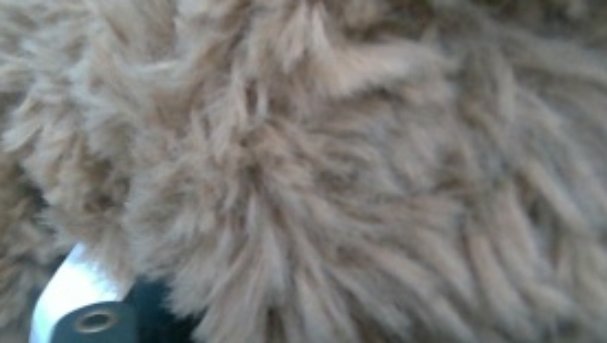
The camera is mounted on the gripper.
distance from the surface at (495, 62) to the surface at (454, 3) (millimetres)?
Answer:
10
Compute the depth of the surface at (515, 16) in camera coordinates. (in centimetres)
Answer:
6.7
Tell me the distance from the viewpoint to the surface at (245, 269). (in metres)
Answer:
0.071
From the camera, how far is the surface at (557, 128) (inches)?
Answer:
2.5
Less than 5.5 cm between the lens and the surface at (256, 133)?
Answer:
No
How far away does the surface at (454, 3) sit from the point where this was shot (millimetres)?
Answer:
67
